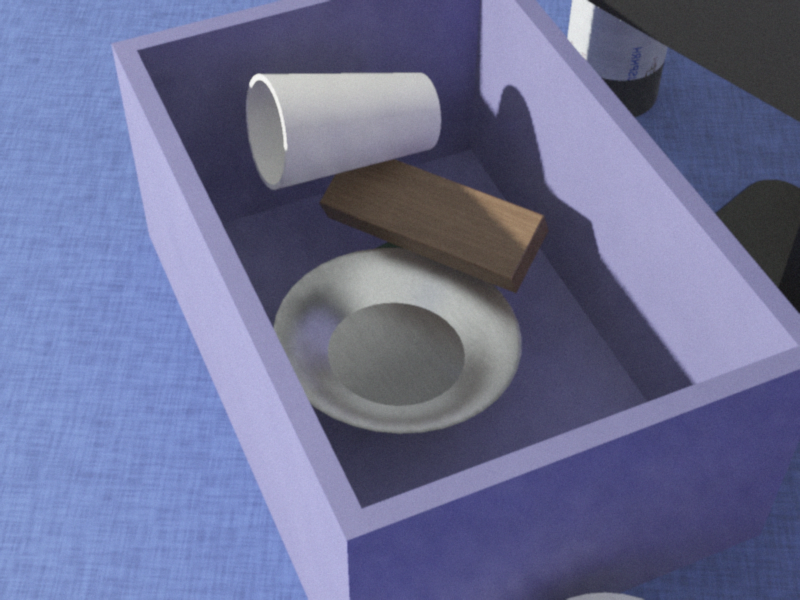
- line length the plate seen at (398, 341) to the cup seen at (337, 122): 0.140m
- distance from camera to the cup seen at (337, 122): 0.793m
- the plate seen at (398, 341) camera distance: 0.814m
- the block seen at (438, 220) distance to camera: 0.824m
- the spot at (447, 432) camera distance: 0.816m
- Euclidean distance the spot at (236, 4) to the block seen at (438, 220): 0.384m
